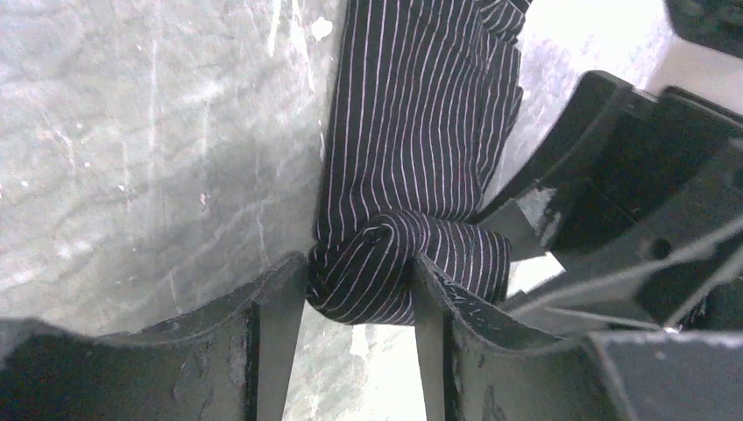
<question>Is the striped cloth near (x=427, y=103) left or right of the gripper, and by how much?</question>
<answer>3.0 centimetres to the right</answer>
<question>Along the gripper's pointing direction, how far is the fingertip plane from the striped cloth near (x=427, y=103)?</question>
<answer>6.1 centimetres</answer>
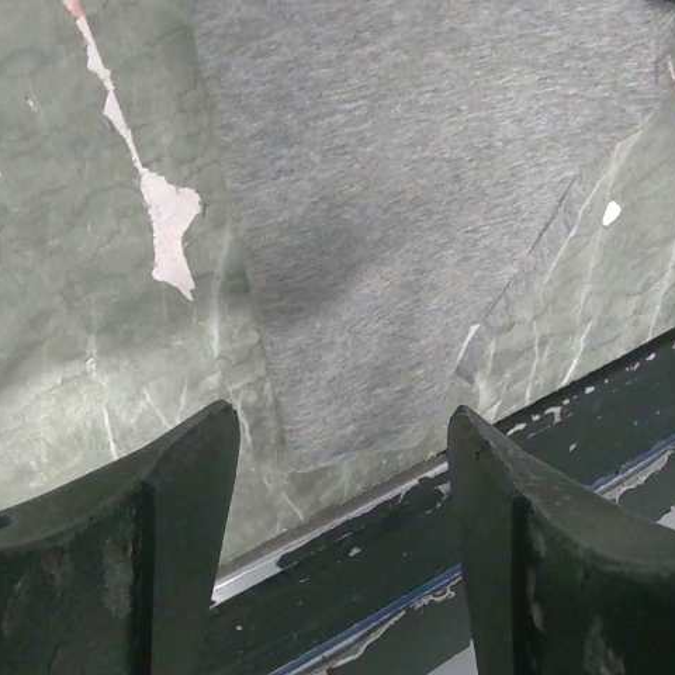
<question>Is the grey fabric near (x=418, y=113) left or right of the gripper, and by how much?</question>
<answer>2.2 centimetres to the right</answer>
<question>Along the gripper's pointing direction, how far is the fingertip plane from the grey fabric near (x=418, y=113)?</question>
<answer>10.1 centimetres</answer>
